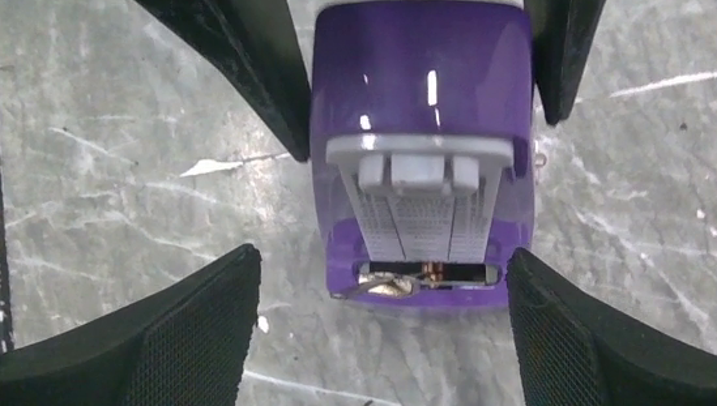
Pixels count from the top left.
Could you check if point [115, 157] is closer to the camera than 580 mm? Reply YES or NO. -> YES.
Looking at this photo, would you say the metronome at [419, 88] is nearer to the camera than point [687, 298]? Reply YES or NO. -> YES.
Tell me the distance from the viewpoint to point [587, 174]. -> 280 mm.
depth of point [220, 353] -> 123 mm.
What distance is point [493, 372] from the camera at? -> 277 mm.
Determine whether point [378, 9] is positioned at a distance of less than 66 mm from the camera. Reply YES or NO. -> NO.
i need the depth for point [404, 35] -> 96 mm.
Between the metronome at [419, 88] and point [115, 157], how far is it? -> 262 mm.
